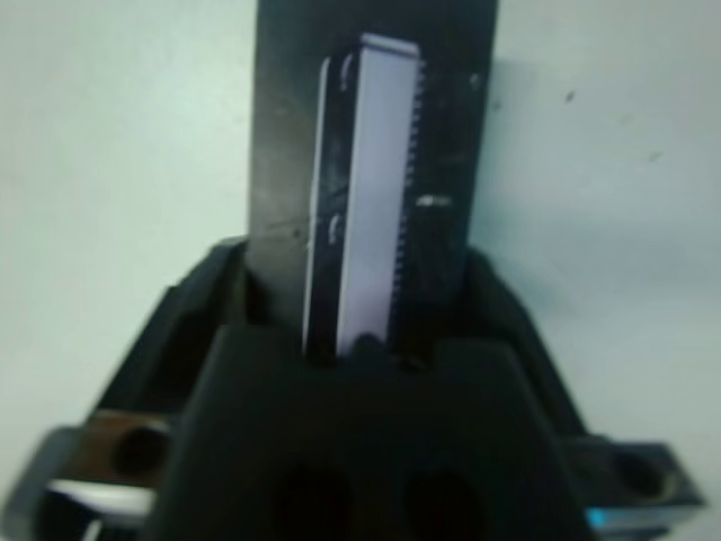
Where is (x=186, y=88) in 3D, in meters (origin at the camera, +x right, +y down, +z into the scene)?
(-0.053, -0.063, 0.114)

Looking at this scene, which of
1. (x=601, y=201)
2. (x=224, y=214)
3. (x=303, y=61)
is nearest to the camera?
(x=303, y=61)

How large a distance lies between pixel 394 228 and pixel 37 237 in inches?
6.24

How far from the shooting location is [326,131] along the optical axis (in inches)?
3.02

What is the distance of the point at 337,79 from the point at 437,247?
0.05 meters

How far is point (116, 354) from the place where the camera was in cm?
15.4

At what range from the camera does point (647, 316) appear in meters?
0.11

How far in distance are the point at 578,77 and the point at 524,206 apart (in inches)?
1.50

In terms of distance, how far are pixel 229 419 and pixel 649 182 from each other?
12.8 centimetres

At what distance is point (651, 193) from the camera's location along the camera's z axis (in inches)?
3.87

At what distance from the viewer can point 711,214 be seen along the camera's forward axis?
96 millimetres

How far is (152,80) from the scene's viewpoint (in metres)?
0.12

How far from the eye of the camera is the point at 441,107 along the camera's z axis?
3.01 inches

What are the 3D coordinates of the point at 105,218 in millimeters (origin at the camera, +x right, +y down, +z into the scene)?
(-95, -22, 134)

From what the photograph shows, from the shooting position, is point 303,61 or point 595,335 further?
point 595,335

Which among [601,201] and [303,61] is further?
[601,201]

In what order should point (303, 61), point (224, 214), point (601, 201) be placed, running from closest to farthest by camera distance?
point (303, 61), point (601, 201), point (224, 214)

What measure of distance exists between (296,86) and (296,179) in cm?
2.1

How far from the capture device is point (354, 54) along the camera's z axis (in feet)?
0.24

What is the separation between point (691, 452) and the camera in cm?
11.8

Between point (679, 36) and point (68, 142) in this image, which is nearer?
point (679, 36)

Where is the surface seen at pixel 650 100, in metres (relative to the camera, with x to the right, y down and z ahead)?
(0.088, -0.049, 0.092)

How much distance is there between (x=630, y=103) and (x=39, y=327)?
250 mm
